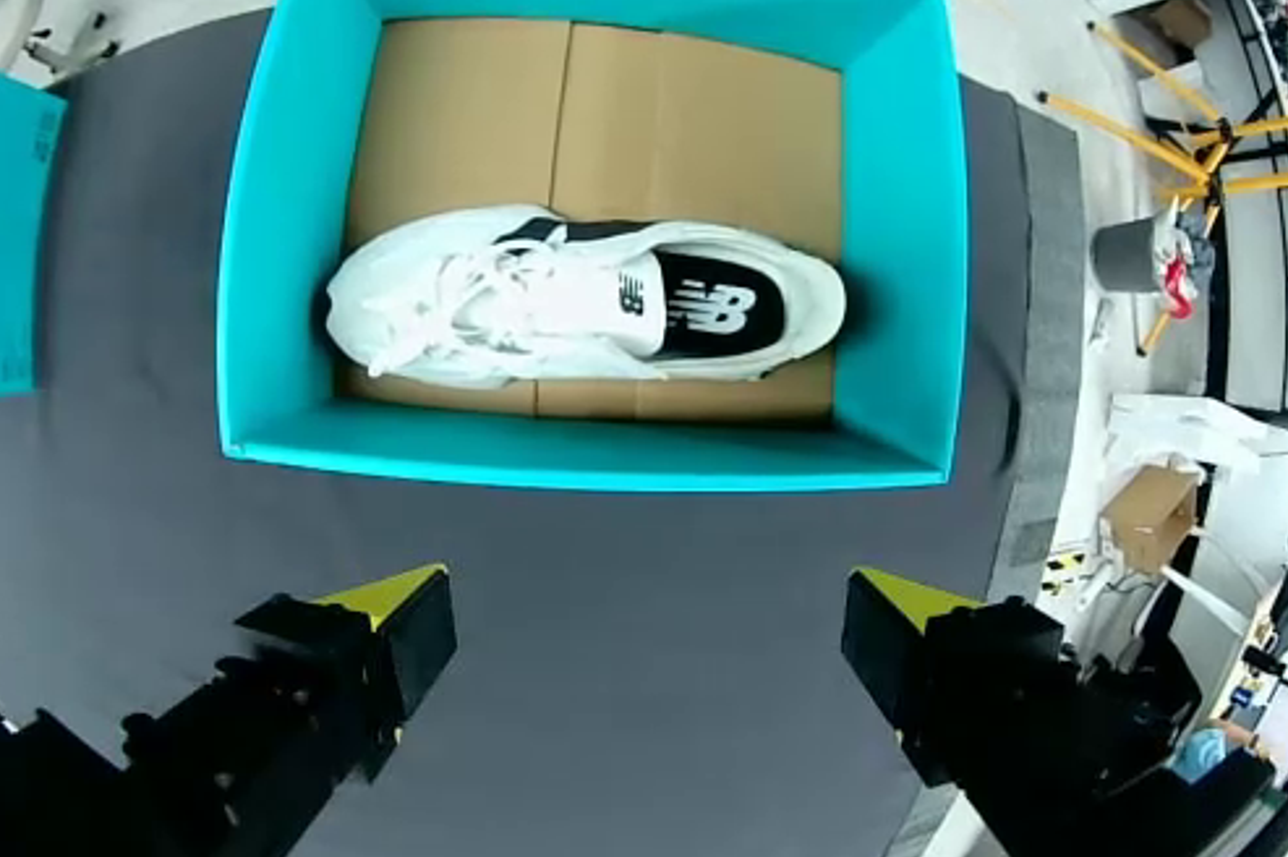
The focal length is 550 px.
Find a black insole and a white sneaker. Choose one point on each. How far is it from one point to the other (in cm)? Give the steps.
Black insole: pixel (724, 307), depth ≈ 31.8 cm
White sneaker: pixel (482, 296), depth ≈ 26.5 cm
Offset across the image ≈ 12.8 cm
Depth offset = 31.8 - 26.5 = 5.3 cm
Total distance = √(offset across the image² + depth offset²) = √(12.8² + 5.3²) = 13.9 cm
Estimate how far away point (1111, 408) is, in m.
1.378
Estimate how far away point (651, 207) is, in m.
0.356
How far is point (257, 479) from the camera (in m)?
0.331
